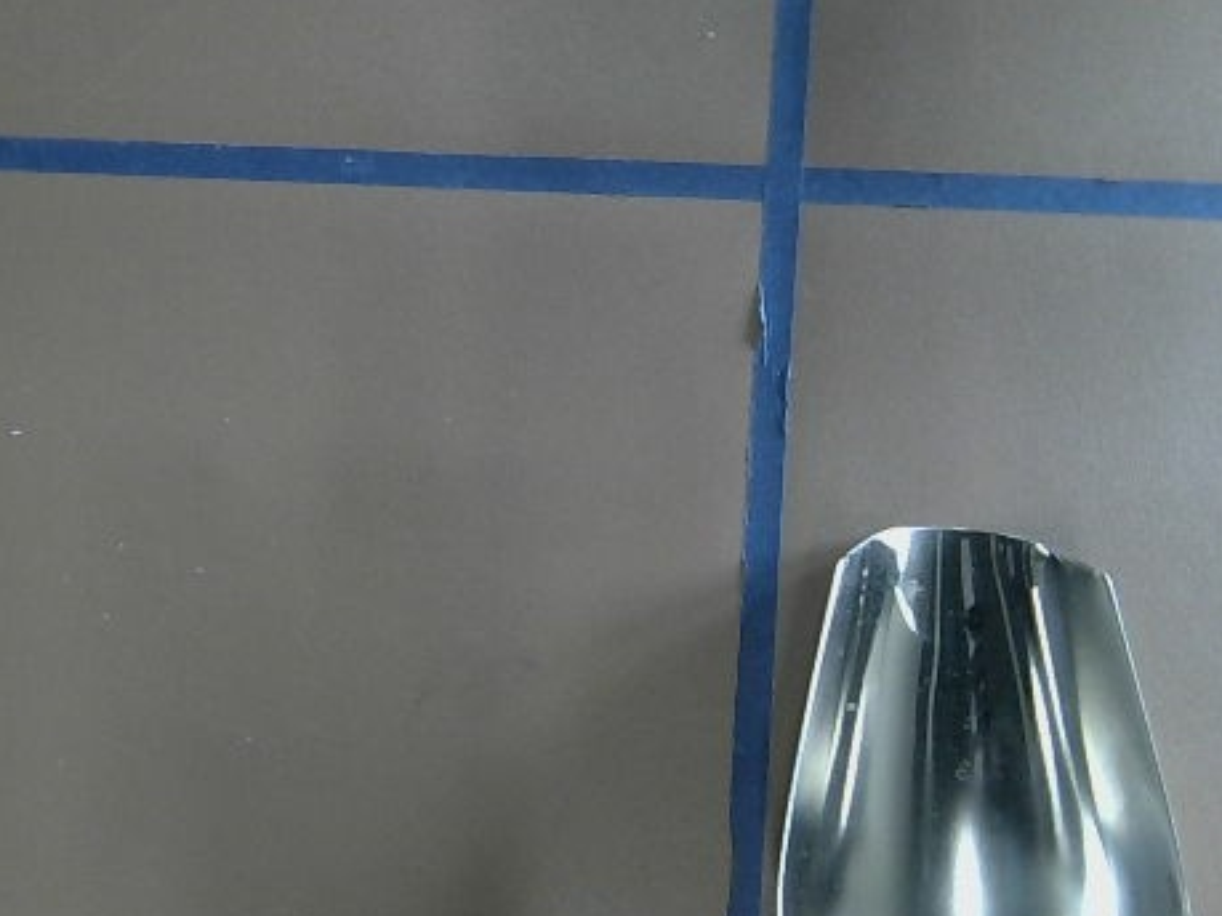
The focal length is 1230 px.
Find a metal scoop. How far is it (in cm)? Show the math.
Location: (981, 837)
Opposite edges: (778, 866), (1180, 866)
Size in the image = 1180 - 778 = 402 px
Actual size: about 10.2 cm
Distance = focal length * actual size / size in the image = 1230 * 10.2 / 402 = 31.2 cm
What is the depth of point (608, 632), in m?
0.344
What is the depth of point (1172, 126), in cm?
34.0
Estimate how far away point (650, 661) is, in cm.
34.3
